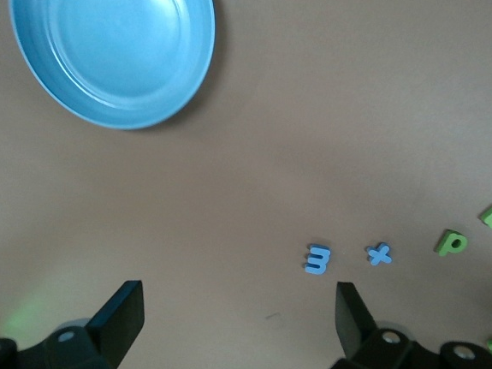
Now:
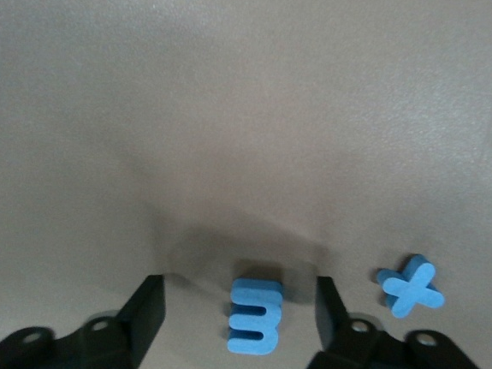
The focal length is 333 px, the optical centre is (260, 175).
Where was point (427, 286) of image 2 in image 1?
[385, 254]
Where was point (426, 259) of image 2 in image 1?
[386, 244]
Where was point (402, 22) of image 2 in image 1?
[387, 162]
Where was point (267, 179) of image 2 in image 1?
[330, 209]
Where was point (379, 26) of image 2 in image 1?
[378, 162]
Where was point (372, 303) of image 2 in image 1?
[364, 259]
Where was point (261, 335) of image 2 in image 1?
[319, 266]
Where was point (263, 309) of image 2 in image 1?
[322, 256]
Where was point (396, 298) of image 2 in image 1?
[373, 257]
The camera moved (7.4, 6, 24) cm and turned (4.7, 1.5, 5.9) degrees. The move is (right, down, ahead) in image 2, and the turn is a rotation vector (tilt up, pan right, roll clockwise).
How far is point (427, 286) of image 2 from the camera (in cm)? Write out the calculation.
Same point in image 1: (385, 254)
Lens distortion: small
With the camera's turn undone = (385, 254) rotated by (-4.7, -1.5, -5.9) degrees = (387, 269)
Disparity in x = 387 − 427 = -40 px
Pixels from centre = 387 − 260 = 127 px
Depth = (focal length × move right − pixels from centre × move ahead) ÷ disparity = (333 × 7.4 − 127 × 24) ÷ (-40) = (2464.2 − 3048) ÷ (-40) = -583.8 ÷ (-40) = 14.6 cm
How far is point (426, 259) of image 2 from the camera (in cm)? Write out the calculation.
Same point in image 1: (386, 244)
Lens distortion: small
With the camera's turn undone = (386, 244) rotated by (-4.7, -1.5, -5.9) degrees = (386, 259)
Disparity in x = 386 − 426 = -40 px
Pixels from centre = 386 − 260 = 126 px
Depth = (focal length × move right − pixels from centre × move ahead) ÷ disparity = (333 × 7.4 − 126 × 24) ÷ (-40) = (2464.2 − 3024) ÷ (-40) = -559.8 ÷ (-40) = 14.0 cm
